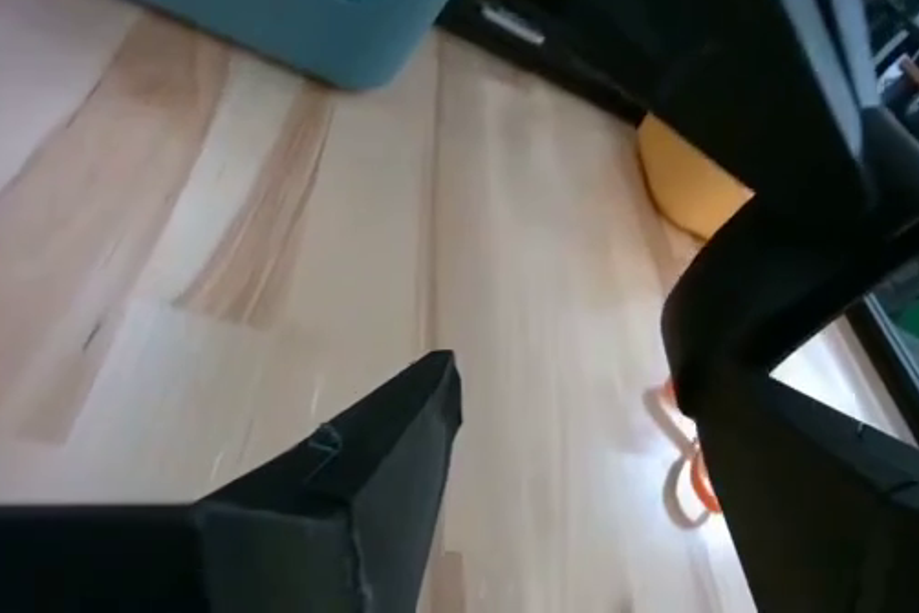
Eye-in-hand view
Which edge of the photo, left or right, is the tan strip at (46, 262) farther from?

right

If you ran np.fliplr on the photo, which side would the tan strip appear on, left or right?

right

